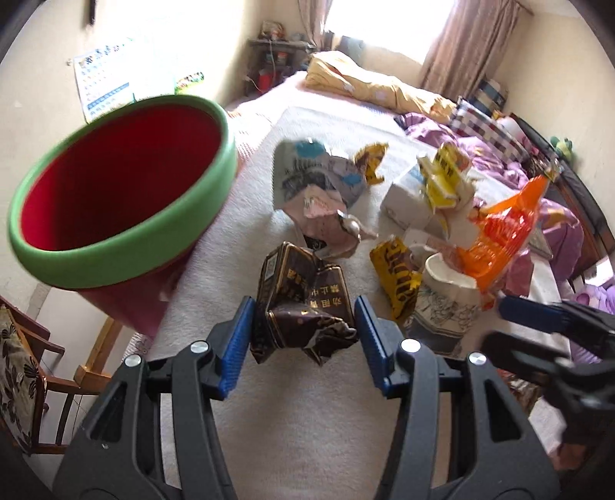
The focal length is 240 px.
From where the picture was taken, the cloth-covered table at 308,442 is about 9.7 cm away.
The crumpled brown wrapper at 304,304 lies at roughly 10.9 cm from the camera.
Of point 243,62 and point 335,72, the one sitting further away is point 243,62.
Of point 166,383 and point 337,112, the one with the larger depth is point 337,112.
Measured point to point, the cloth-covered table at 308,442 and point 427,104 are 186.4 cm apart.
